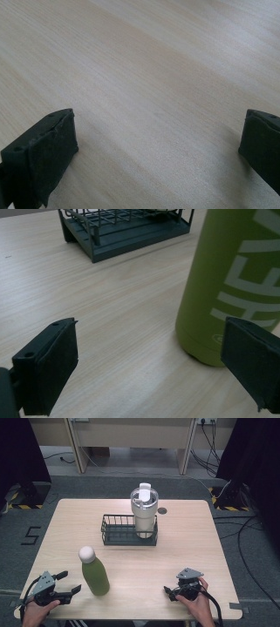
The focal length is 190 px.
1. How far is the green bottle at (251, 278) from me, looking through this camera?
100 mm
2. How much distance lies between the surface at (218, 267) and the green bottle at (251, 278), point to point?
18 mm
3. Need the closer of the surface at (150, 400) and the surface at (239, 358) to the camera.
the surface at (239, 358)
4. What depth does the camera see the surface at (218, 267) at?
109 mm
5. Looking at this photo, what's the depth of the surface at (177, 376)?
154 mm
